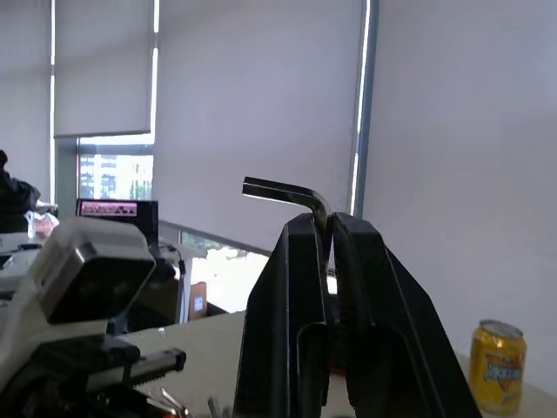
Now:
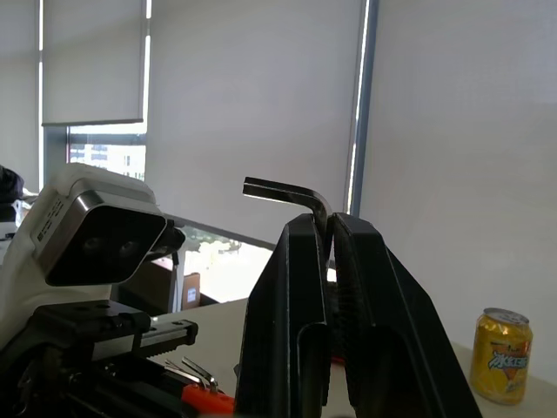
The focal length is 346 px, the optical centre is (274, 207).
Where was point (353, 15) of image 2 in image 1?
[352, 29]
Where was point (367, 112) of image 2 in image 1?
[368, 124]
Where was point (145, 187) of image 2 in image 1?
[138, 231]
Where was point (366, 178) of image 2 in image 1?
[368, 188]
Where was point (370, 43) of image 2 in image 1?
[369, 57]
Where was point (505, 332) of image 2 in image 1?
[499, 344]
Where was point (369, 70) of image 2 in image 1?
[368, 83]
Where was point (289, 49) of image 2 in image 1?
[290, 62]
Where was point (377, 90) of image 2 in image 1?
[376, 102]
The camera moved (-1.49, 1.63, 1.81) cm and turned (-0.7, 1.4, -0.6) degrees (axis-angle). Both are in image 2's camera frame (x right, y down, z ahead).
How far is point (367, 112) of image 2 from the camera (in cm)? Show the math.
In image 1: (368, 124)
Lens distortion: small
With the camera's turn undone = (368, 124) rotated by (0.7, -1.4, 0.6) degrees = (360, 121)
Disparity in y = 121 − 112 = 9 px, too small to triangulate
Estimated depth ≈ 84.4 cm
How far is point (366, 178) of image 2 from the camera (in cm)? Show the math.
In image 1: (368, 188)
Lens distortion: small
With the camera's turn undone = (368, 188) rotated by (0.7, -1.4, 0.6) degrees = (359, 185)
Disparity in x = 359 − 366 = -7 px, too small to triangulate
Estimated depth ≈ 85.7 cm
